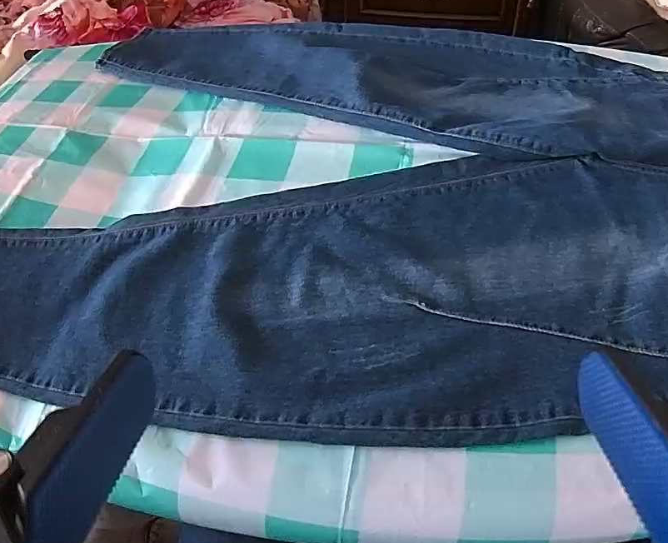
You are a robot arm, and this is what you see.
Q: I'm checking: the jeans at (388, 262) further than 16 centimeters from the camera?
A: Yes
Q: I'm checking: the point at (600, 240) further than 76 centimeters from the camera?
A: No
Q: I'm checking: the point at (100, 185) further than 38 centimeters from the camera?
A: Yes
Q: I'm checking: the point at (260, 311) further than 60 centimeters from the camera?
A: No
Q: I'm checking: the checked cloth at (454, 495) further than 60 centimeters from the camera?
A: No
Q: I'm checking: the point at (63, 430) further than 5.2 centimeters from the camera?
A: Yes
